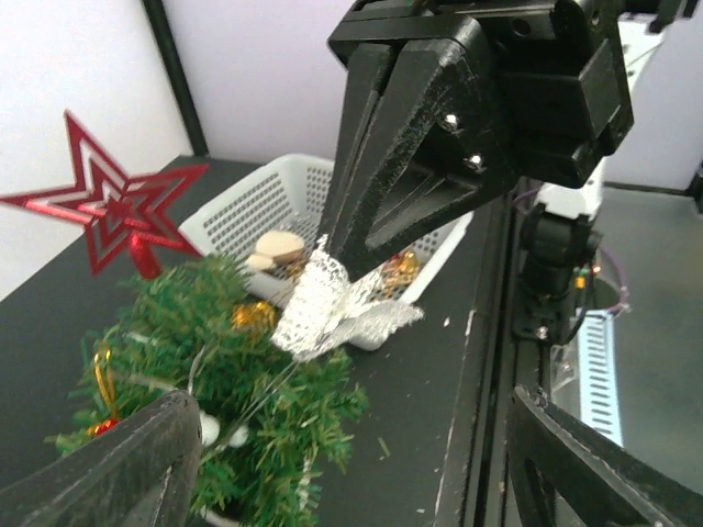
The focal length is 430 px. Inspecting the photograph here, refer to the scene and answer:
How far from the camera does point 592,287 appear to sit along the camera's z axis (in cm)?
60.1

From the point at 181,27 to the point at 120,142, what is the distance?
0.258m

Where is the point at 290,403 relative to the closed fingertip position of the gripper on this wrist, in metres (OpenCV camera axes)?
(-0.038, 0.047, 0.158)

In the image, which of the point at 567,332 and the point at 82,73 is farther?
the point at 82,73

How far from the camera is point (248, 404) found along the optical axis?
0.255 m

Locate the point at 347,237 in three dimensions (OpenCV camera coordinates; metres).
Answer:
(-0.002, -0.010, 0.140)

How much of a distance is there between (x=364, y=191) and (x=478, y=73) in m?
0.049

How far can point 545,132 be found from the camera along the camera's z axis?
0.143 meters

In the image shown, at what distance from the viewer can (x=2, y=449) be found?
1.590ft

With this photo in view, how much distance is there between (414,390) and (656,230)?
494mm

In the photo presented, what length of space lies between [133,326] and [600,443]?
237 mm

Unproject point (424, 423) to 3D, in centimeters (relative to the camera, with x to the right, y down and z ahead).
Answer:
(7.9, 17.3, 47.7)

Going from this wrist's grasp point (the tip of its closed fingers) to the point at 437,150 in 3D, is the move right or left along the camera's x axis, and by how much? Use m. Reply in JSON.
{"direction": "right", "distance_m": 0.030}

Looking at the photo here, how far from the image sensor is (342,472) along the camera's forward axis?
0.443 m

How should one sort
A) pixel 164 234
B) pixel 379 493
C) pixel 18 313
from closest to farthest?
pixel 164 234 < pixel 379 493 < pixel 18 313

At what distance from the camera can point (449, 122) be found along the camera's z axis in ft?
0.440

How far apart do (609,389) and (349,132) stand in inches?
19.22

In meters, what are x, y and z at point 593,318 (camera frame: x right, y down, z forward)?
(0.316, 0.068, 0.563)

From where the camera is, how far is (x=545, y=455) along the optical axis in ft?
0.248

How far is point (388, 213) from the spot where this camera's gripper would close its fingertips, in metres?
0.087

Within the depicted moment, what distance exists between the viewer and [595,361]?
51.6 cm

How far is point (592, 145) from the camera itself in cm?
13.9

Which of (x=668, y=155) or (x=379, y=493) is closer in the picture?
(x=379, y=493)

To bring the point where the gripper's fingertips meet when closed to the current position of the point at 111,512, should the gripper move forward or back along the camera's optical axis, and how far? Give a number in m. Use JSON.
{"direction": "back", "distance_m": 0.033}

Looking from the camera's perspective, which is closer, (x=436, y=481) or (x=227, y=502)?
(x=227, y=502)

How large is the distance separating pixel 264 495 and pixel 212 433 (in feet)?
0.226

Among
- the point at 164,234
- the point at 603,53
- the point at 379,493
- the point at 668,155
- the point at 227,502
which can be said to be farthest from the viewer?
the point at 668,155
